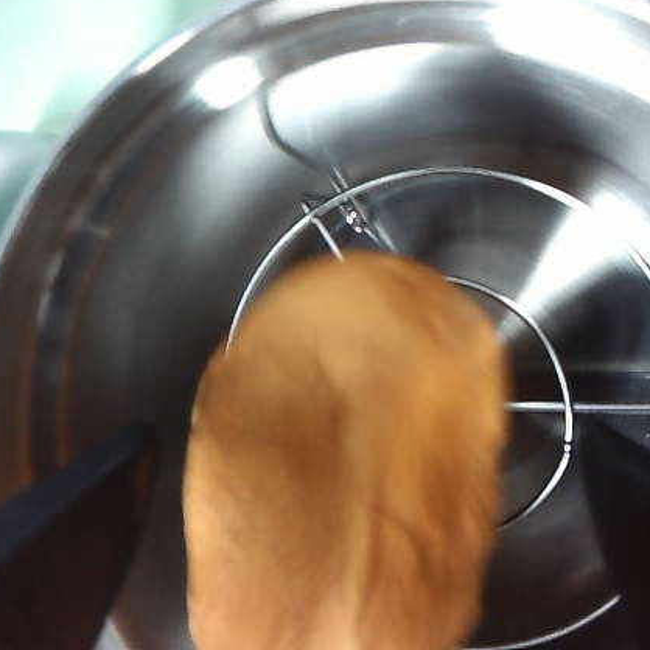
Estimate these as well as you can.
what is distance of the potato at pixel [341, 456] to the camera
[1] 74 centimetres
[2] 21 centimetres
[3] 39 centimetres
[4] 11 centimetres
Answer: 4
